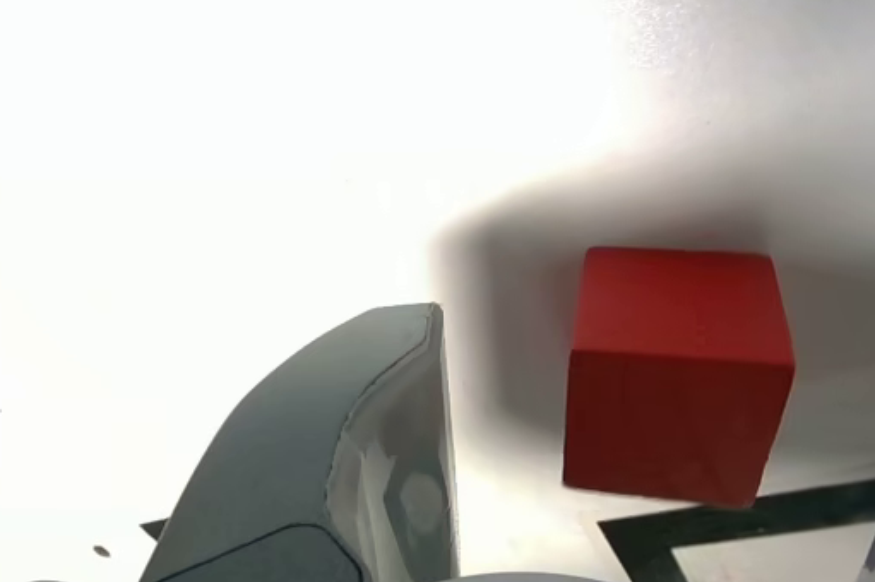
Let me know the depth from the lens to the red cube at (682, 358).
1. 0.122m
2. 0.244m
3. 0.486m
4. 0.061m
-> 1. 0.122m
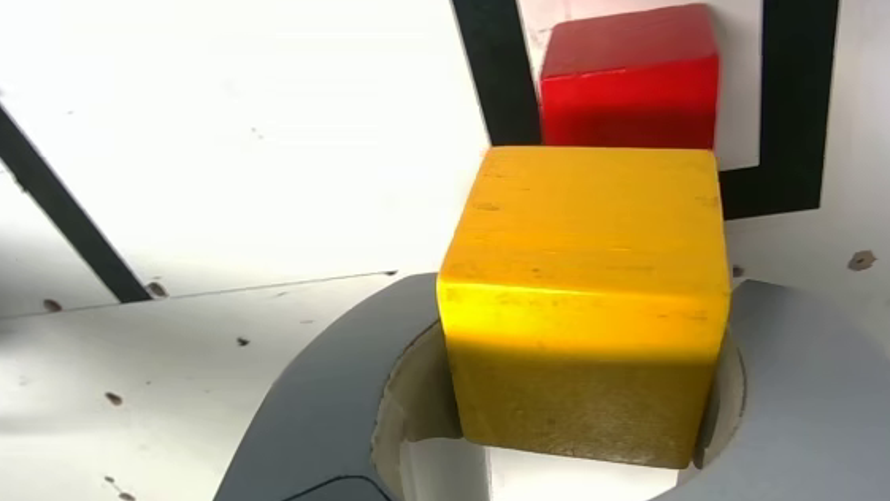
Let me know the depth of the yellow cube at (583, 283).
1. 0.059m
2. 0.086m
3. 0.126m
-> 2. 0.086m
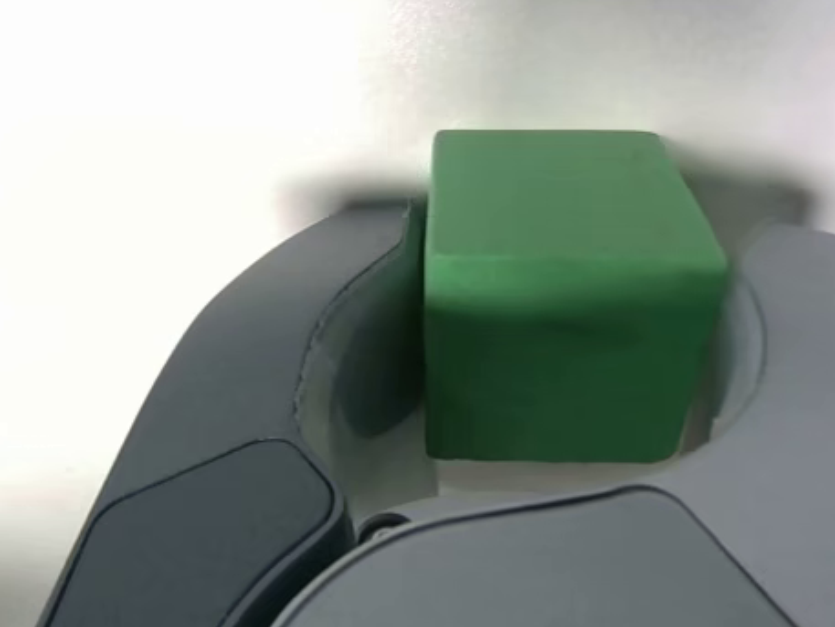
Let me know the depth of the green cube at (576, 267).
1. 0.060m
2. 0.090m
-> 2. 0.090m
